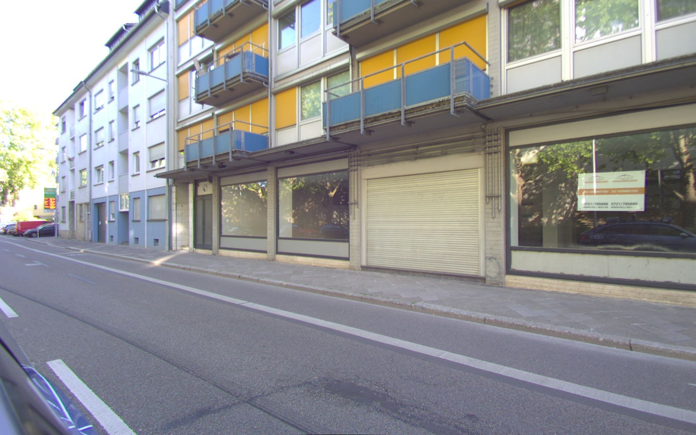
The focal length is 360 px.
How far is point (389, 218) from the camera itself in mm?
9847

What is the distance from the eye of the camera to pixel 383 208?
32.9 feet

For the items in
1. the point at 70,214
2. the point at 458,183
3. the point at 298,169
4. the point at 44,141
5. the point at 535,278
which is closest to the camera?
the point at 535,278

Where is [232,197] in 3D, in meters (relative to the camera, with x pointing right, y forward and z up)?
(-4.97, 16.30, 0.84)

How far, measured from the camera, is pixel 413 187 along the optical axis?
9.36m

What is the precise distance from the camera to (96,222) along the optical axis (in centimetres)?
2883

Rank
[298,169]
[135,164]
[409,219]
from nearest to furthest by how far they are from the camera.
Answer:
[409,219] < [298,169] < [135,164]

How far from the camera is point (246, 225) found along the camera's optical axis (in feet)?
55.3

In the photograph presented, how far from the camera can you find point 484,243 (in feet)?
26.6

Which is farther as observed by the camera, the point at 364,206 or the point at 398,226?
the point at 364,206

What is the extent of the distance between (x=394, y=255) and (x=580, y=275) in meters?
4.23

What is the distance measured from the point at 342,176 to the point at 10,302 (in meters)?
8.88

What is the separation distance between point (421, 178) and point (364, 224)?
7.08ft

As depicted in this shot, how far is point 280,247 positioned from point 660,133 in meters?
10.5

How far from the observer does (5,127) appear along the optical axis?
240ft

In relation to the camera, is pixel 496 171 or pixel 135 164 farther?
pixel 135 164

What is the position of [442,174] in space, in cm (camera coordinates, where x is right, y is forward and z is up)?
(243, 886, 99)

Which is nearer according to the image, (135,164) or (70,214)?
(135,164)

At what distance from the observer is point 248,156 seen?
12613 millimetres

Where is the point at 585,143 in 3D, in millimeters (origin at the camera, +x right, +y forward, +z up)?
(4922, 7331, 1428)

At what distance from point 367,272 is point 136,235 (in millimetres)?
17863

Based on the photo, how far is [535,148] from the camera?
305 inches

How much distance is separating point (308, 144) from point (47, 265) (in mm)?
11920
